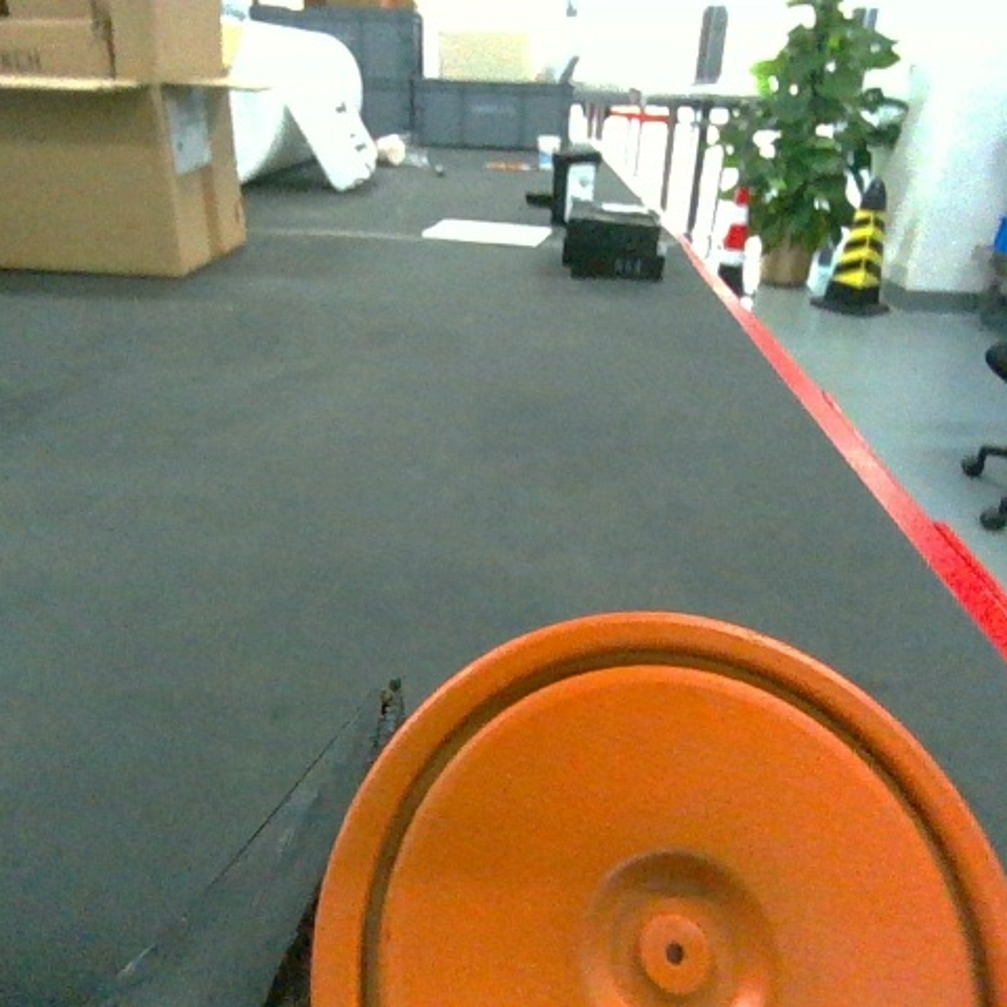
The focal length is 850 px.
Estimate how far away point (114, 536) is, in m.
0.575
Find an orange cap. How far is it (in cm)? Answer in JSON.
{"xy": [674, 842], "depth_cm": 6.5}
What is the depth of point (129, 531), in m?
0.581
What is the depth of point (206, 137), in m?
1.237
